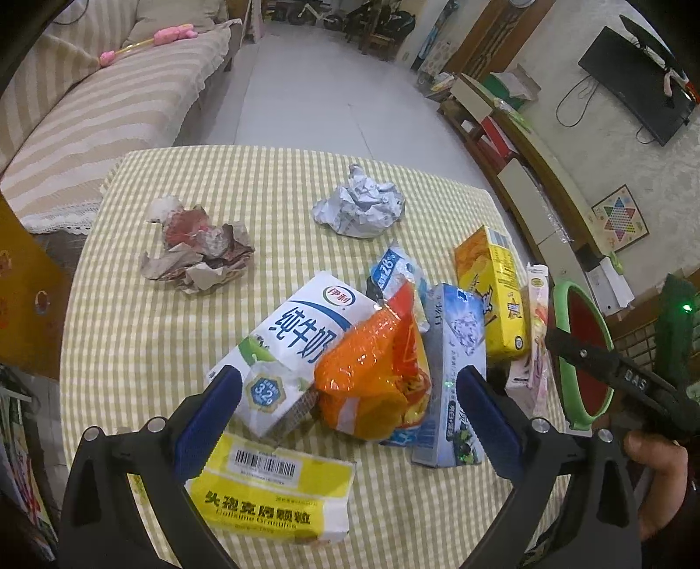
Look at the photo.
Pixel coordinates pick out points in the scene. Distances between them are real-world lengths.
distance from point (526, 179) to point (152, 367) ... 155 cm.
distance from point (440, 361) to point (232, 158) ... 29 cm.
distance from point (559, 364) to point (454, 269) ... 20 cm.
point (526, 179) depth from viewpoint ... 108 cm.
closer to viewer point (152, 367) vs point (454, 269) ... Point (152, 367).
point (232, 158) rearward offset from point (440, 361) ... 6 cm.
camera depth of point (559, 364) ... 26 cm.
